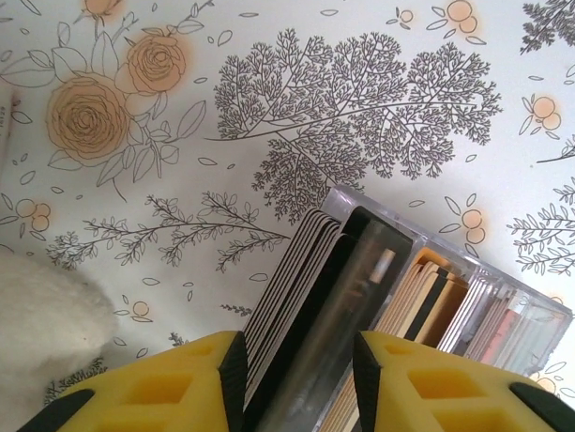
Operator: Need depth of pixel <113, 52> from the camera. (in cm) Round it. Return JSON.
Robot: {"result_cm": 17}
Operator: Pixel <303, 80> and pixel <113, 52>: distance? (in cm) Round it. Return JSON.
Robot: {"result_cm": 9}
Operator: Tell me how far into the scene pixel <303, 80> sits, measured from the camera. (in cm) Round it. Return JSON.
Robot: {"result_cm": 17}
